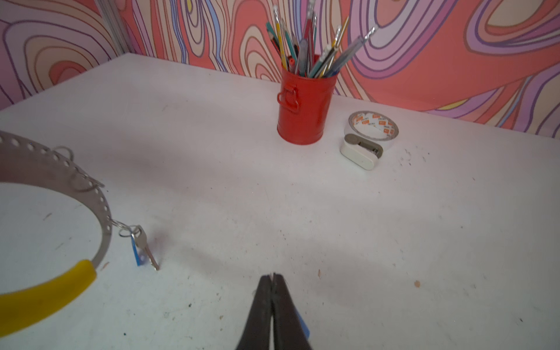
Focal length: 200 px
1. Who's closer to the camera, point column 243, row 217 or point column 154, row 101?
Point column 243, row 217
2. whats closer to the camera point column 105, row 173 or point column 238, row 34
Point column 105, row 173
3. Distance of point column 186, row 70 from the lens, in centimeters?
About 56 centimetres
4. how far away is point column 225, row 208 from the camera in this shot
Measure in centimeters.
About 28 centimetres
